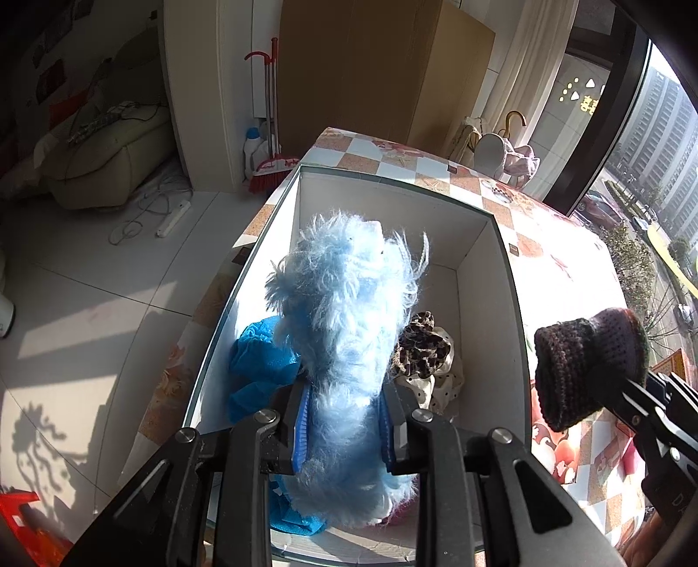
How far is the point at x=141, y=331 from where the picture was taken? (Unit: centimetres) Use a full sentence. Answer: The point at x=141, y=331 appears at a camera distance of 75.9 centimetres.
What is the distance between the point at x=512, y=327 and the white box at x=502, y=279, measured point to point? (Unit: centimetres) Use a full sentence. Answer: The vector from the point at x=512, y=327 to the white box at x=502, y=279 has a length of 4.8 centimetres.
What's the z-distance of the point at x=211, y=219 from the camera? (Unit: centimetres) Use a full sentence. Answer: From where the picture was taken, the point at x=211, y=219 is about 106.5 centimetres away.
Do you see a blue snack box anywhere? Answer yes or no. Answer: no
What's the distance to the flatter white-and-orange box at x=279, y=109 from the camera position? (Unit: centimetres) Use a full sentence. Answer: I can't see the flatter white-and-orange box here.
